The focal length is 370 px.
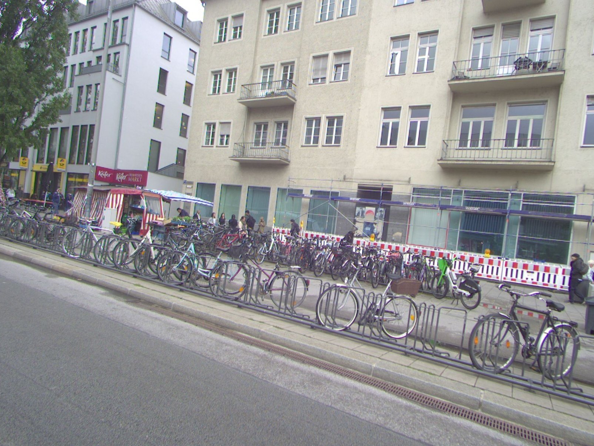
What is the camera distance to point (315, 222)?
23509 mm

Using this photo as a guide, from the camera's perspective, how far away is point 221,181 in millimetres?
27670

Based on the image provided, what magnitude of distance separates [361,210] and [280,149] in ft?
21.6

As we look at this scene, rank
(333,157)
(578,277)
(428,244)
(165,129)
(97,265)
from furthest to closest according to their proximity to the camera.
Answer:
1. (165,129)
2. (333,157)
3. (428,244)
4. (578,277)
5. (97,265)

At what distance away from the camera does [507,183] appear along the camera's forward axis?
1721 cm

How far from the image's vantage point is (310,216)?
23.5 m

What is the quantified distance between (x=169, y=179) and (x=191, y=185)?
575 centimetres

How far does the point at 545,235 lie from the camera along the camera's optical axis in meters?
16.0

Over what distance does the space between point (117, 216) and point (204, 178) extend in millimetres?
11572

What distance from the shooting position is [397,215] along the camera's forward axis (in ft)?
65.7

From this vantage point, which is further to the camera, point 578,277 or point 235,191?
point 235,191

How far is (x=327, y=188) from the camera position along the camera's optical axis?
74.2 feet

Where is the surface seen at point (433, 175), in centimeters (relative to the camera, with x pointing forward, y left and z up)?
(1917, -728, 239)

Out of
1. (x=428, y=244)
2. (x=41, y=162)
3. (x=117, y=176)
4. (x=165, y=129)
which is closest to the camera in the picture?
(x=428, y=244)

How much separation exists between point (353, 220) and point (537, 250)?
9445 millimetres

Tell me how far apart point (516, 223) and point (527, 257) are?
62.0 inches

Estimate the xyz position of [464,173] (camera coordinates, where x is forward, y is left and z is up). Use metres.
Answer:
(18.29, -8.55, 2.44)

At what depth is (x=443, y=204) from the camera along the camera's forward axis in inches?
701

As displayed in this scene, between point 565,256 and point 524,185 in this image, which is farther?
point 524,185

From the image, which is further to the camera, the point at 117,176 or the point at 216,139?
the point at 117,176

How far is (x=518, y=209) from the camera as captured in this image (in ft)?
55.1

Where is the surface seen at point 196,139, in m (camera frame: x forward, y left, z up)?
(29.45, 7.83, 6.34)

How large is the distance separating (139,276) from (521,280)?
1528 centimetres
